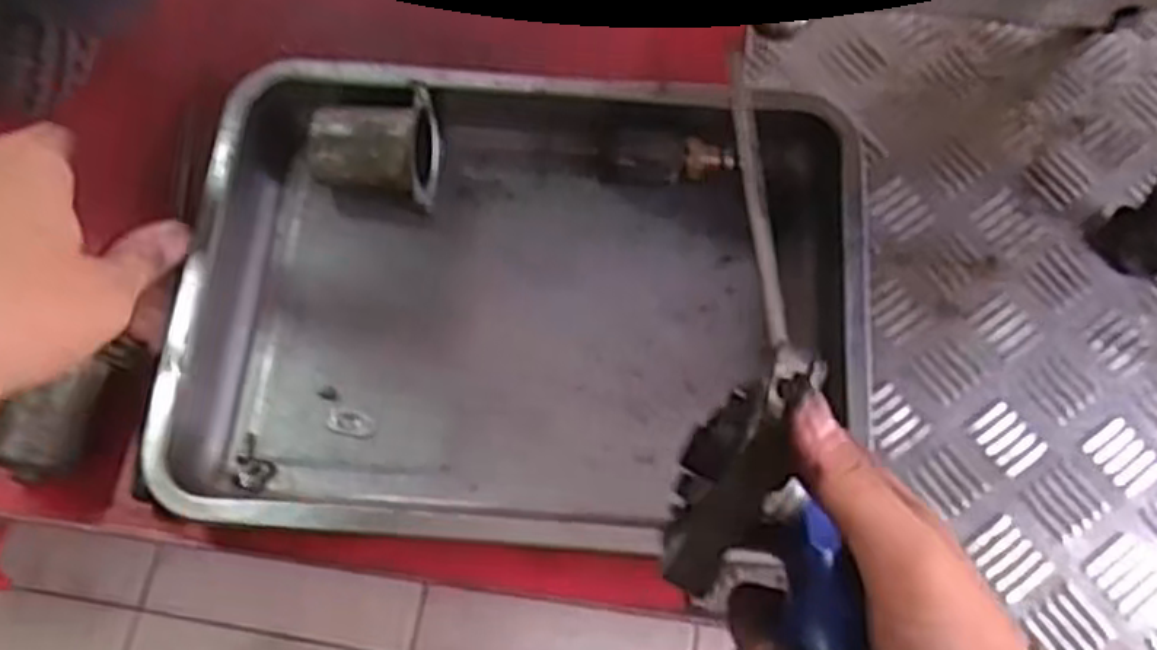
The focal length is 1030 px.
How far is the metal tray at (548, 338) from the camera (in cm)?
61.7
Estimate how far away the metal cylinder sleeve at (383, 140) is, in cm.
64.3
